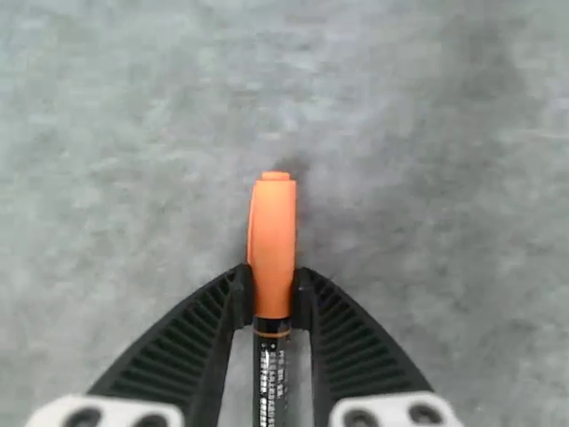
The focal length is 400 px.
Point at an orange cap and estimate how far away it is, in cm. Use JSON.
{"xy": [271, 239], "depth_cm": 11.5}
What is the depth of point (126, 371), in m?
0.082
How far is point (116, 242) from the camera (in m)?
0.119
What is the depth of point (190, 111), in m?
0.119
